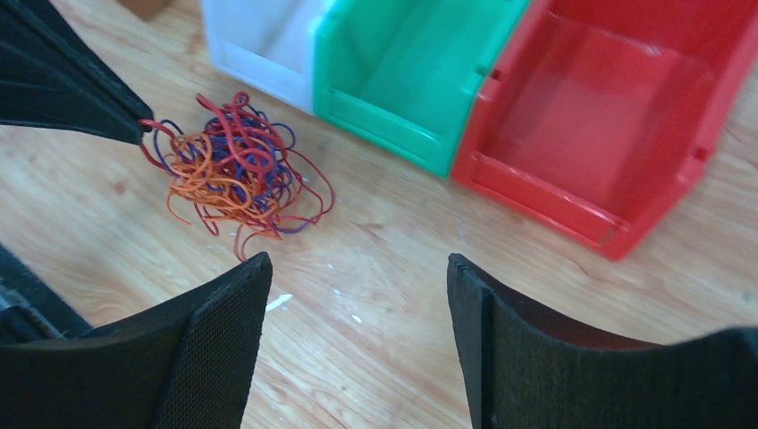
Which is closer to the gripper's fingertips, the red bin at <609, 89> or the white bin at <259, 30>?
the red bin
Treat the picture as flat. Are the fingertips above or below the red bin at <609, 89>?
below
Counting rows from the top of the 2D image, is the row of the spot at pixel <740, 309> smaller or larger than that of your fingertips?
larger
